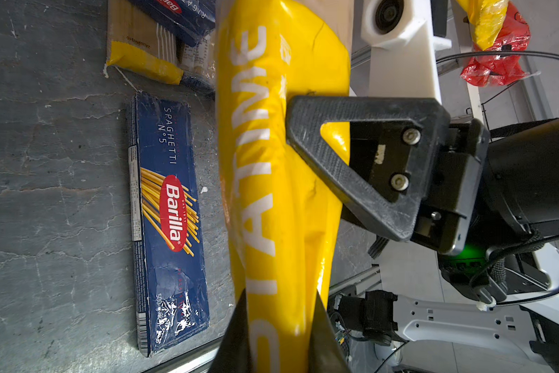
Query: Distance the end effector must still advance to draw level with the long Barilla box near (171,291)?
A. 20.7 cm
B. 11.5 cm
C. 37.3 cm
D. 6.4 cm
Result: B
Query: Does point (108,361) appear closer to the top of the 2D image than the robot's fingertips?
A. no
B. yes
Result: A
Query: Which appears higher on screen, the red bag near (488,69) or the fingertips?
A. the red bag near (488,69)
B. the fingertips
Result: A
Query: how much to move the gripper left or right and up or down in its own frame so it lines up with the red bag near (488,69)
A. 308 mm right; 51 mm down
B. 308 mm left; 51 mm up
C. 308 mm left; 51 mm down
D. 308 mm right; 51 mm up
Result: D
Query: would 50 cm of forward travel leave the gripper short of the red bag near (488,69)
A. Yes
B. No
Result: B
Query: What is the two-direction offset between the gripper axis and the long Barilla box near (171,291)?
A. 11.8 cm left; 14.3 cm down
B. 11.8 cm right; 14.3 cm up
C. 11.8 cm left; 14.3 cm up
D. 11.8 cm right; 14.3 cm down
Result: A
